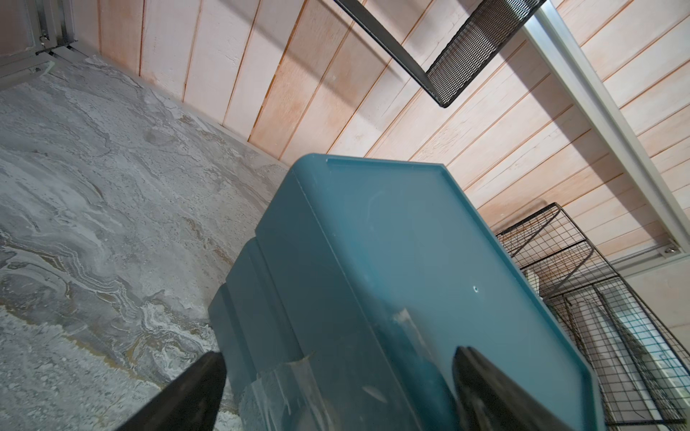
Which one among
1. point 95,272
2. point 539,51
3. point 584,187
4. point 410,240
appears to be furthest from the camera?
point 584,187

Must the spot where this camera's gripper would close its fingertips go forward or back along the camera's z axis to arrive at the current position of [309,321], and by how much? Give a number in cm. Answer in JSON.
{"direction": "forward", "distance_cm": 3.3}

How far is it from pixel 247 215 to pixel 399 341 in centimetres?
30.8

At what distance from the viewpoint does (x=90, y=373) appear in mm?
191

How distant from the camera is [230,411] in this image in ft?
0.742

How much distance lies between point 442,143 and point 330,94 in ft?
0.726

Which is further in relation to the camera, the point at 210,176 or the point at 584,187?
the point at 584,187

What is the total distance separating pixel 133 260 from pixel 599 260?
33.11 inches

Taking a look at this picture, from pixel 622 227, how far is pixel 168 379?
34.18 inches

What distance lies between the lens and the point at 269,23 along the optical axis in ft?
1.126

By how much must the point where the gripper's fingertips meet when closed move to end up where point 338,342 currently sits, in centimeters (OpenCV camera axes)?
(0.0, 0.2, 1.7)

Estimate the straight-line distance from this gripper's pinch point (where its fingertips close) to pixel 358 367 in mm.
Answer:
14

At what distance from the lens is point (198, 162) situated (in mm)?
352

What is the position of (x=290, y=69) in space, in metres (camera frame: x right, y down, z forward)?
(-0.076, -0.222, 0.380)

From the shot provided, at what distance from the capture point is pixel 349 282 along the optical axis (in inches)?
4.07

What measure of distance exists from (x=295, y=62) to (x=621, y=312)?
713 mm

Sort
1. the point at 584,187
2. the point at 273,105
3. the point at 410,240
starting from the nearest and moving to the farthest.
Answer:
the point at 410,240, the point at 273,105, the point at 584,187

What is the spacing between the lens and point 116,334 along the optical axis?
0.211 metres

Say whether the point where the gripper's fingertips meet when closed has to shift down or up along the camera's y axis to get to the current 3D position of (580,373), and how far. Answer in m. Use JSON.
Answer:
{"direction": "down", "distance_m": 0.044}

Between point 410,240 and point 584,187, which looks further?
point 584,187

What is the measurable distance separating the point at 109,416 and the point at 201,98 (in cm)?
41.1

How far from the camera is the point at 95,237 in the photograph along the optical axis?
23.8 cm

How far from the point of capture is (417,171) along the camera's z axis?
204 mm

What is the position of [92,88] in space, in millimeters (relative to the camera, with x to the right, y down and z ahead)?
(-326, -164, 320)

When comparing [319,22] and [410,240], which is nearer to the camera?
[410,240]

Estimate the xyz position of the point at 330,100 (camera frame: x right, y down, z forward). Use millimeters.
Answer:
(-15, -189, 408)

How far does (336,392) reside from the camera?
11.5cm
